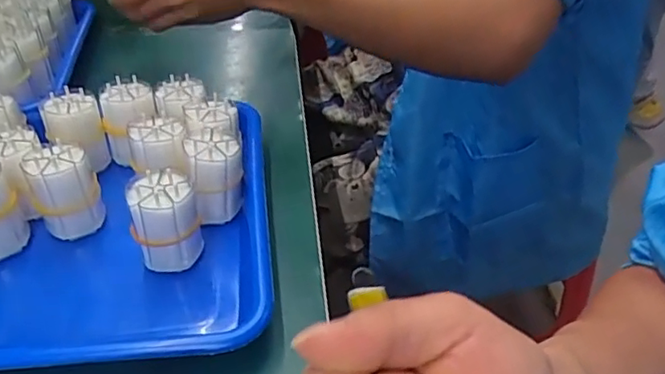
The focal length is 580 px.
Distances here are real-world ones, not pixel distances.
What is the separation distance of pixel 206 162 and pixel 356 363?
0.208 m

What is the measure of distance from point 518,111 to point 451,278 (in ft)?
0.915

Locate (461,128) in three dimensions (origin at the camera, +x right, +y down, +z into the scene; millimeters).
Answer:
(159, -73, 718)

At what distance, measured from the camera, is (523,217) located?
0.779m

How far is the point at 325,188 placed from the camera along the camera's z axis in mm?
773

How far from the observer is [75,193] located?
376 mm

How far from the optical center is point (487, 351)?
8.30 inches

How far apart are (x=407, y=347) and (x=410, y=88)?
526mm

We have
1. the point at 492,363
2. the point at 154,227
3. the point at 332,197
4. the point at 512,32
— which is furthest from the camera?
the point at 332,197

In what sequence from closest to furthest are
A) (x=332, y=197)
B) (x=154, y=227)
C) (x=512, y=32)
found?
(x=154, y=227) < (x=512, y=32) < (x=332, y=197)

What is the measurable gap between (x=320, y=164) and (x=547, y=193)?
0.305 m

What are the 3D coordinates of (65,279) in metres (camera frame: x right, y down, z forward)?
(-0.175, 0.061, 0.382)

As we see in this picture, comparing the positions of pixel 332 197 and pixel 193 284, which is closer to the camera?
pixel 193 284

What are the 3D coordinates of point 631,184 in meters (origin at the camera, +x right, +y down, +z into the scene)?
(0.877, -0.008, 1.708)

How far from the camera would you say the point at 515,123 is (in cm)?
66.1

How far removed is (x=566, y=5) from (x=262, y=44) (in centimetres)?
31.6

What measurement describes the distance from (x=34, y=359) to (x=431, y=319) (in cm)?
21.0

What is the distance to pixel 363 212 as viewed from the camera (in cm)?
76.7

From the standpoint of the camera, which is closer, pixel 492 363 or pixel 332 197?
pixel 492 363

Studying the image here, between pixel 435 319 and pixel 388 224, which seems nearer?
pixel 435 319

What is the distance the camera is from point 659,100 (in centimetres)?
171.1

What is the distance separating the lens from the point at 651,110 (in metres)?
1.714

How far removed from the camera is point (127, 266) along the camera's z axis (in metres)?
0.389
